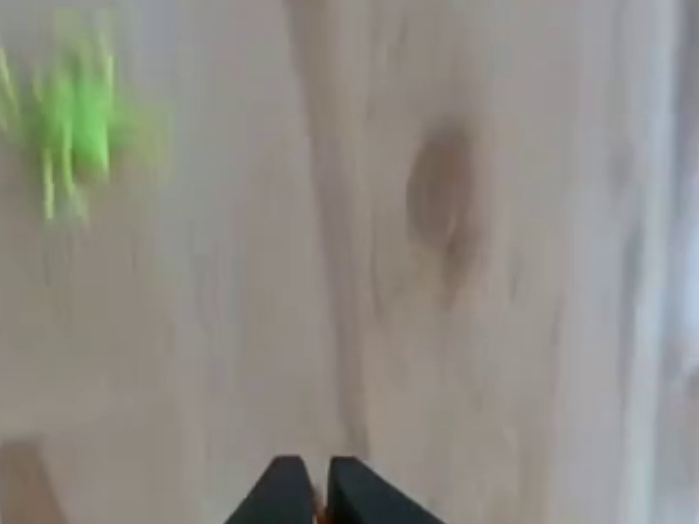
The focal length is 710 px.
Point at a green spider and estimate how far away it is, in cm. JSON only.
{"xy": [79, 123], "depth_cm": 14.0}
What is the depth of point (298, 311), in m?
0.164
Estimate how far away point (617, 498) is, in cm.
20.8
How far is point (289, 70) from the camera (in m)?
0.149
